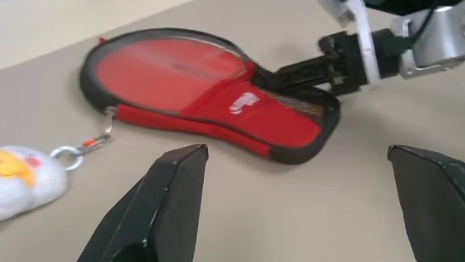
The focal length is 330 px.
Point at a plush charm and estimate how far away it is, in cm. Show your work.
Position in the image: (31, 177)
Edge pixels: (33, 149), (33, 208)
Apparent span = 208 − 149 = 59 px
Actual span ≈ 4.3 cm
Distance = focal length × actual span / apparent span = 330 × 4.3 / 59 = 24.1 cm
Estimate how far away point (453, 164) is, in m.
0.076
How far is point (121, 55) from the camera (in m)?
0.408
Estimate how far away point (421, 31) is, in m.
0.302
